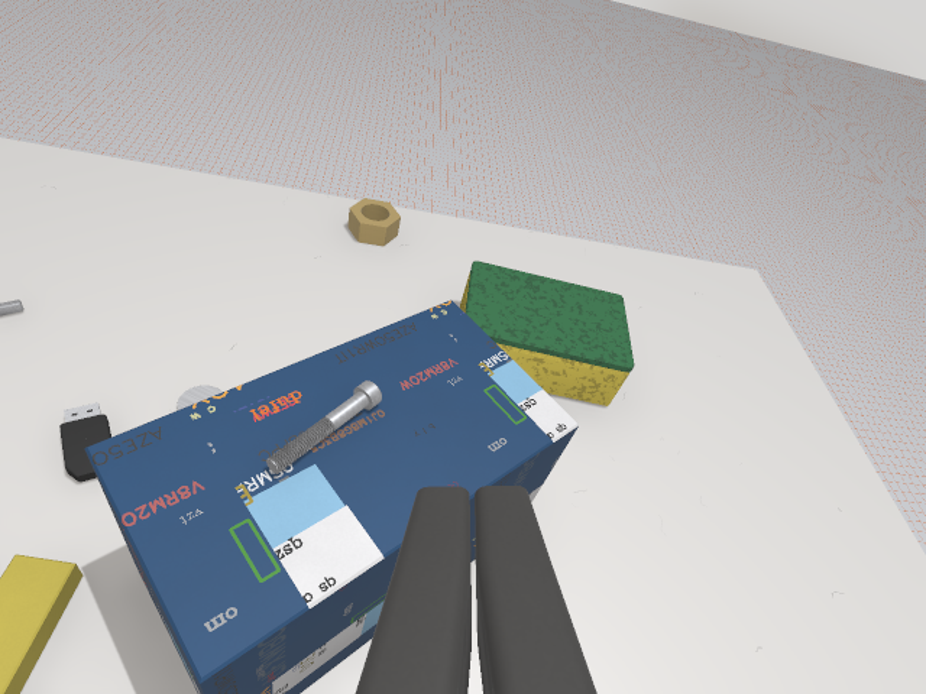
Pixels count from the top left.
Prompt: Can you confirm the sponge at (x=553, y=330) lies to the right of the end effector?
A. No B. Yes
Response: B. Yes

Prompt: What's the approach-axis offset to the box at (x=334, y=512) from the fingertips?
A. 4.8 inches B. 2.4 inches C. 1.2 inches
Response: B. 2.4 inches

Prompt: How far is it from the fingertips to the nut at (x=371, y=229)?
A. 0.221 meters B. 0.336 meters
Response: B. 0.336 meters

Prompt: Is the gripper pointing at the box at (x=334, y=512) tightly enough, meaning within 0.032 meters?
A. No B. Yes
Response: A. No

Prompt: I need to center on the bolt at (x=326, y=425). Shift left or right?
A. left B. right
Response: A. left

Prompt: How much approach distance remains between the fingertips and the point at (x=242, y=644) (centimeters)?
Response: 2.4 centimeters

